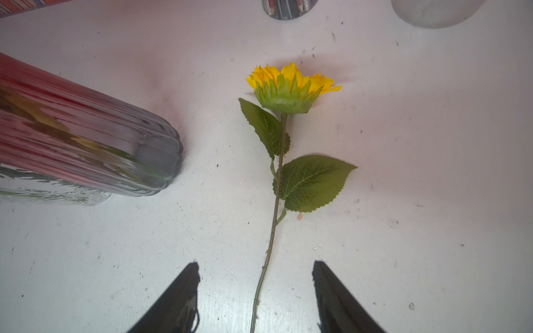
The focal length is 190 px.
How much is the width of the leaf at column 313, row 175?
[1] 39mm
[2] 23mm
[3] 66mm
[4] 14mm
3
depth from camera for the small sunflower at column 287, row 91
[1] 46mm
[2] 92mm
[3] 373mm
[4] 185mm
4
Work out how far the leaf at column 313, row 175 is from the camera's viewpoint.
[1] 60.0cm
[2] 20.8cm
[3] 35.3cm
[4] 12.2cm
2
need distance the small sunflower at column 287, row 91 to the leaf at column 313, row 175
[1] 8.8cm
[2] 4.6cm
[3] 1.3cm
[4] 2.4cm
1
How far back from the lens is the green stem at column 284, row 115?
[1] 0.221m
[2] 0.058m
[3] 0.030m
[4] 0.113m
1
